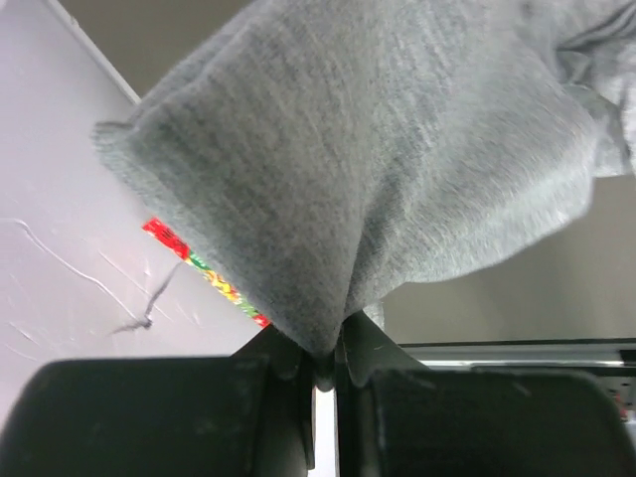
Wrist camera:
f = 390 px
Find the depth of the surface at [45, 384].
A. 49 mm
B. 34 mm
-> B
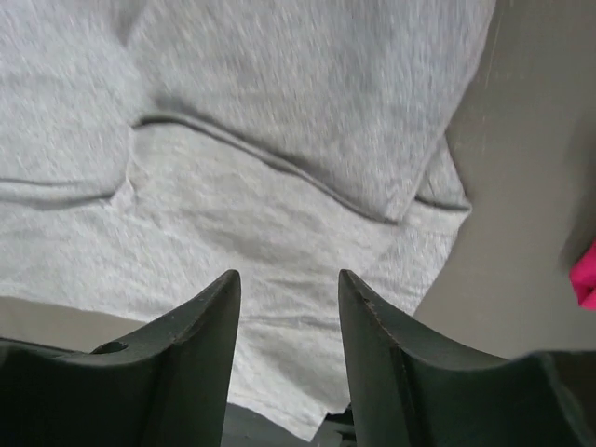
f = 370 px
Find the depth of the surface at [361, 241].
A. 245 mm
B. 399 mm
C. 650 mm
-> A
